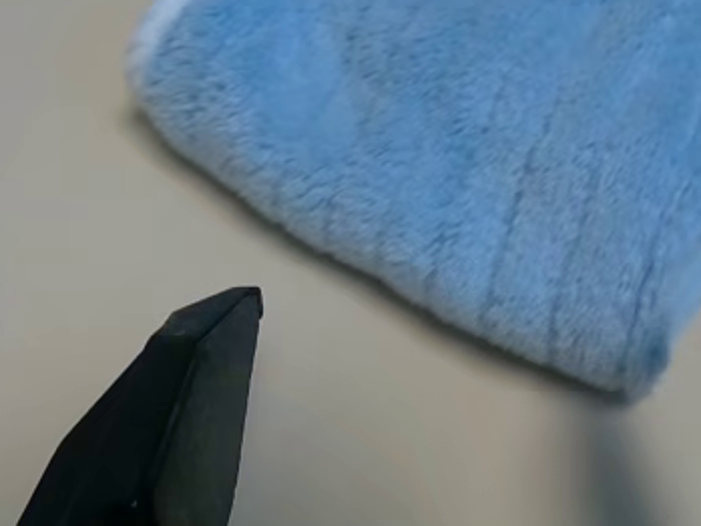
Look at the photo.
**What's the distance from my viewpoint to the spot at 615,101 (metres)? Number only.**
0.160

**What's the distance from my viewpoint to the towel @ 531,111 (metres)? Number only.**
0.161

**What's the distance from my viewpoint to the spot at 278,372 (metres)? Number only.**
0.157

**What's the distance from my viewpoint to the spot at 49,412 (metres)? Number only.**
0.152

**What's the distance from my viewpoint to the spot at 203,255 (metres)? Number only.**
0.174

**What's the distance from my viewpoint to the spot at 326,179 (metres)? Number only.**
0.166

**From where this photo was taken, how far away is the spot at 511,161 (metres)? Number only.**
0.158

